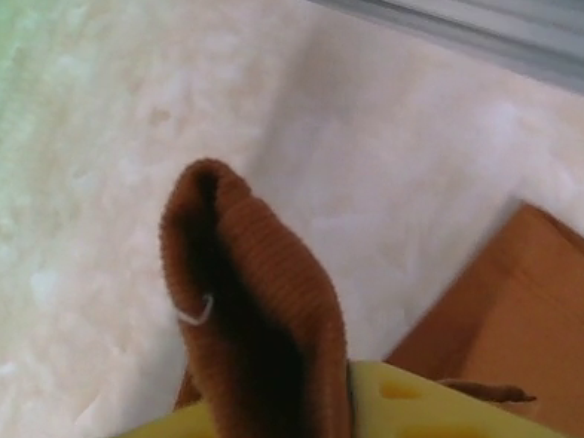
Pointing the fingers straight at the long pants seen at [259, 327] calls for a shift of 9mm left and 27mm up.
